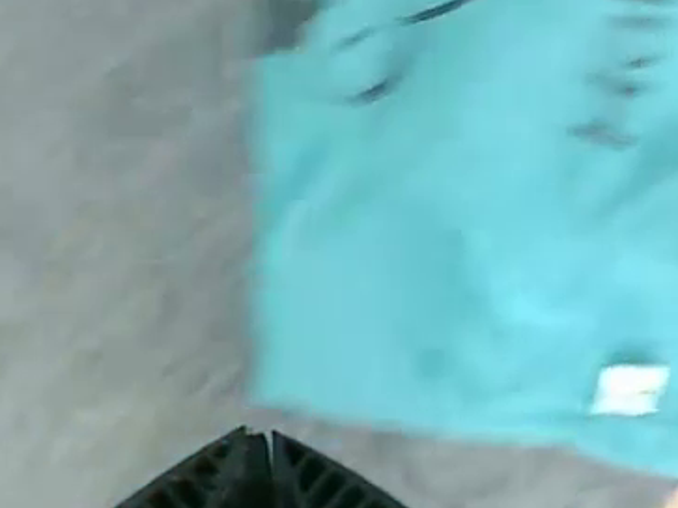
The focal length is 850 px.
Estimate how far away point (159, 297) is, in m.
0.244
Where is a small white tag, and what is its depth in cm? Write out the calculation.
Pixel: (630, 391)
Edge pixels: (596, 390), (663, 390)
Size in the image = 663 − 596 = 67 px
Actual size ≈ 1.8 cm
Distance = focal length × actual size ÷ size in the image = 850 × 1.8 ÷ 67 = 22.8 cm
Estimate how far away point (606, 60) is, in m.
0.208
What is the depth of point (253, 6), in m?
0.224
